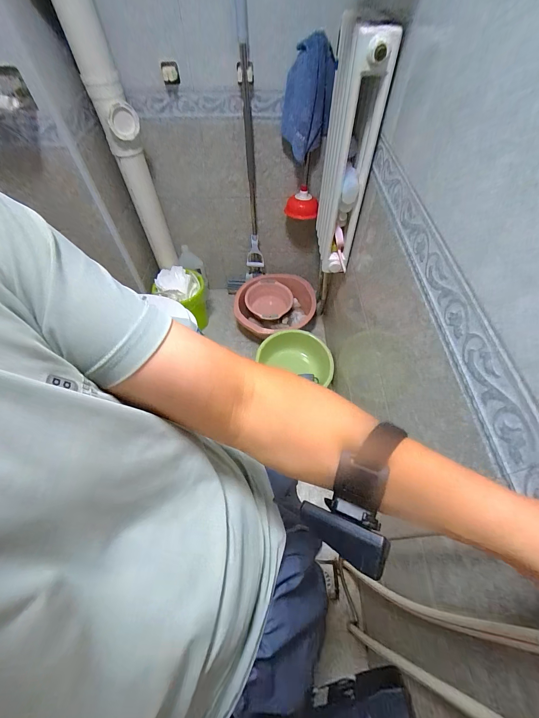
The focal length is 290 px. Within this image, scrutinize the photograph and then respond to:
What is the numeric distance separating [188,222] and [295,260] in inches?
26.27

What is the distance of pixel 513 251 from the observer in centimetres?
36.1

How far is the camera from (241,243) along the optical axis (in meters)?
1.68

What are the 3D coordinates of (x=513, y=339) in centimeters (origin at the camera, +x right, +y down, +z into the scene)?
(30.4, -2.4, 35.8)

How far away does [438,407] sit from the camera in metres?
0.51

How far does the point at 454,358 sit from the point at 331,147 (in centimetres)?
105.6

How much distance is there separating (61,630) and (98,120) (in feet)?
5.12

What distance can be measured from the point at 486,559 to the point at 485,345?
0.971 feet

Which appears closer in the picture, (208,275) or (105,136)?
(105,136)

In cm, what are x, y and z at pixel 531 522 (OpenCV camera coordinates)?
(16.2, 10.1, 17.8)

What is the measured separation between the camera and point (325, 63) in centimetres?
122.8

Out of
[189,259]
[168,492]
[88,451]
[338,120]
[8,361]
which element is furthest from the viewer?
[189,259]

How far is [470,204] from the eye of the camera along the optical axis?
444 mm

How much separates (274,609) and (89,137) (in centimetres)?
159.7

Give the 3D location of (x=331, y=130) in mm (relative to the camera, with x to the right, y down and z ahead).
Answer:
(237, -874, 1100)

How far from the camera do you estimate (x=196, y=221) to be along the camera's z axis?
5.507ft

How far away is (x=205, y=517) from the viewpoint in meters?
0.25

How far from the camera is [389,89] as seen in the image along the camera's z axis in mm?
780

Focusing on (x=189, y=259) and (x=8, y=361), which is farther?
(x=189, y=259)

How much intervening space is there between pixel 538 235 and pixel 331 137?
107.3 centimetres

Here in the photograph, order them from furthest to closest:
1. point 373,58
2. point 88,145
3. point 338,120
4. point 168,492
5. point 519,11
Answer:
point 88,145
point 338,120
point 373,58
point 519,11
point 168,492

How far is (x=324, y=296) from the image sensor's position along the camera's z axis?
5.088 ft

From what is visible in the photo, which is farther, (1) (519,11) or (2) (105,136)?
(2) (105,136)
